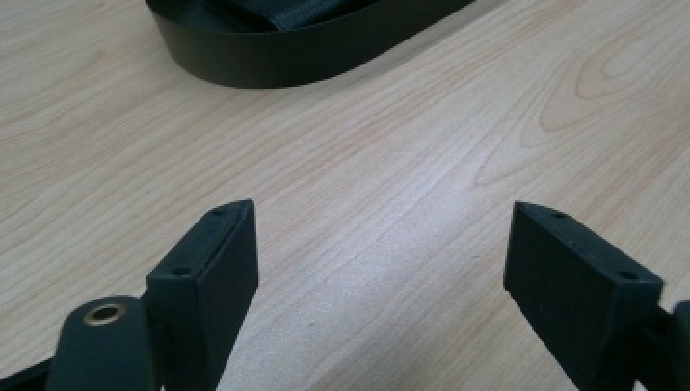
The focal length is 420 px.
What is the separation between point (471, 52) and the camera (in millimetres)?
224

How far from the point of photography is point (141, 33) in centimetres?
26.2

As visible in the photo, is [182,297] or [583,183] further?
[583,183]

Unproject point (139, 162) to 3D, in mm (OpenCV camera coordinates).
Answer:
(-94, -15, 190)

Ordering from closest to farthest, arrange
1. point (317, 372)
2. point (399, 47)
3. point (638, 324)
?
point (638, 324) → point (317, 372) → point (399, 47)

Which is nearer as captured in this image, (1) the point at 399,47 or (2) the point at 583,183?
(2) the point at 583,183

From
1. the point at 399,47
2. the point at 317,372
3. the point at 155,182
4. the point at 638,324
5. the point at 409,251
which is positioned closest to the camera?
the point at 638,324

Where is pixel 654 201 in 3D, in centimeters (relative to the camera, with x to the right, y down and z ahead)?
(11.7, 0.2, 15.7)

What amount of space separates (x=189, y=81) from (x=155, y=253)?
0.108 m

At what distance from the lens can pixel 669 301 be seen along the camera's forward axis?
0.435ft

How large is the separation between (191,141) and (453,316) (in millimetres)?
140

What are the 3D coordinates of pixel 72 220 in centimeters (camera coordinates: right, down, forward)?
(-11.3, 1.0, 17.2)

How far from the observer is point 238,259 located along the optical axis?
0.086 m

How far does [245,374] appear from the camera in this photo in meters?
0.128

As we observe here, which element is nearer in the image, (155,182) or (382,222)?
(382,222)

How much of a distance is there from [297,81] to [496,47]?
0.108m

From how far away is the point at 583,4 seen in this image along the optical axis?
24.5 cm

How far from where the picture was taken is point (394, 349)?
0.130 metres

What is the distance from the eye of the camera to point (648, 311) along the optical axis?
0.217 ft

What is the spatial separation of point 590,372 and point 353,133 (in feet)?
0.458

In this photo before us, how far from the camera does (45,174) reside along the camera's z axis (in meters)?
0.190

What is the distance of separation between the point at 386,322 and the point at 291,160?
84mm

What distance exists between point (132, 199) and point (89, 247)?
26 mm
